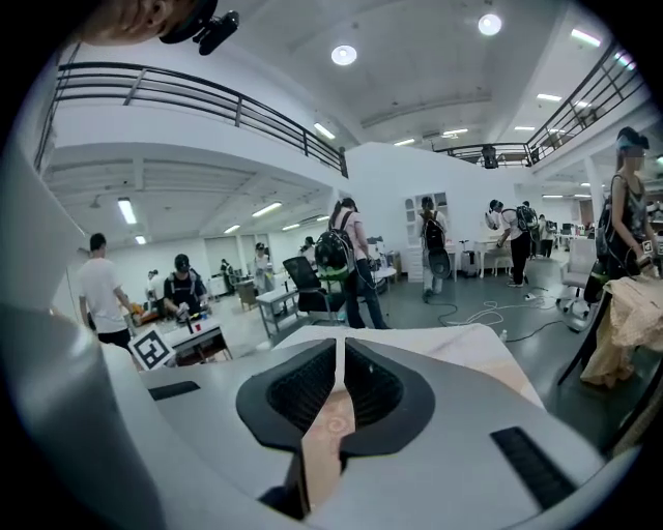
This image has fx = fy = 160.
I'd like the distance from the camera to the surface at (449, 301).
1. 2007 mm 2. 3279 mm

1. 2007 mm

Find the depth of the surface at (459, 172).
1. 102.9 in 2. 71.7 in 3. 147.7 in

1. 102.9 in

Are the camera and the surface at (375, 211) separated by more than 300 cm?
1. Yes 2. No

1. Yes

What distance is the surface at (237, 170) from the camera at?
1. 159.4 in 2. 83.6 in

2. 83.6 in

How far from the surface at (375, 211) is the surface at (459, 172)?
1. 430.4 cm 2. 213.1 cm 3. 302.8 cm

2. 213.1 cm

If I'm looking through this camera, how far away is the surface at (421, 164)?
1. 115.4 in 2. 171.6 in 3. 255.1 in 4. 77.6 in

1. 115.4 in

